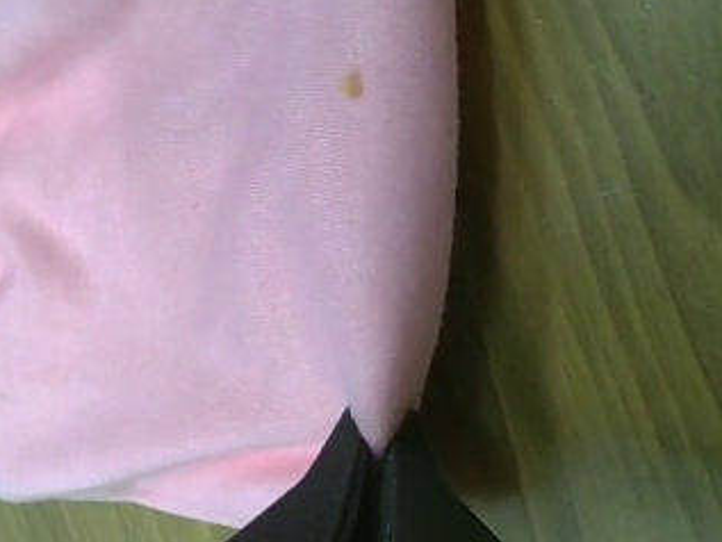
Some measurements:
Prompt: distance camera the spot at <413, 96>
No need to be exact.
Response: Roughly 14 cm.

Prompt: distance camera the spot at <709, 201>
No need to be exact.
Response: Roughly 12 cm.

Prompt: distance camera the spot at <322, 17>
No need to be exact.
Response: Roughly 15 cm.

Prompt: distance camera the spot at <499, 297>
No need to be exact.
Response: Roughly 15 cm.

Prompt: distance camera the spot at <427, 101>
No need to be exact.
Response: Roughly 14 cm.

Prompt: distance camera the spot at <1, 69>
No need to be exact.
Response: Roughly 20 cm.

